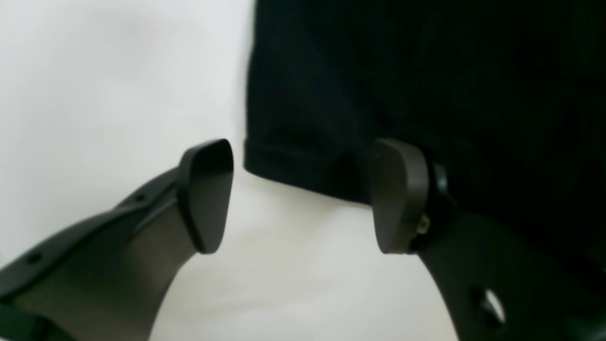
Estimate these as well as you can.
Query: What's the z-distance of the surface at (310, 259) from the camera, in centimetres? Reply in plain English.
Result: It's roughly 16.4 cm from the lens.
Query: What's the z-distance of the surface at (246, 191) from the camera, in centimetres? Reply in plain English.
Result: It's roughly 15.7 cm from the lens.
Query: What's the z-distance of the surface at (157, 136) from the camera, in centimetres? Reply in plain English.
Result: It's roughly 15.7 cm from the lens.
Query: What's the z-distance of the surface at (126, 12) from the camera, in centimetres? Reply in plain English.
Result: It's roughly 13.1 cm from the lens.
